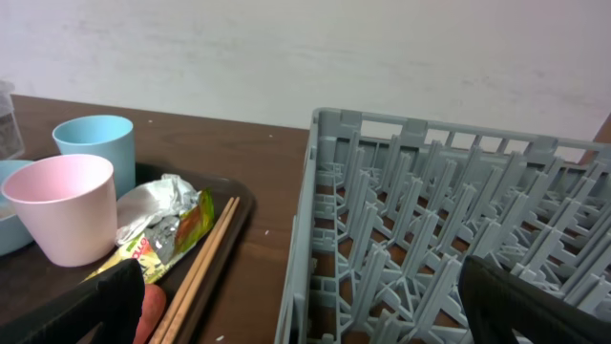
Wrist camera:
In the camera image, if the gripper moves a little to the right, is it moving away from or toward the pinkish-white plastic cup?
away from
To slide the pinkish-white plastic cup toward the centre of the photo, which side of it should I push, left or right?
left
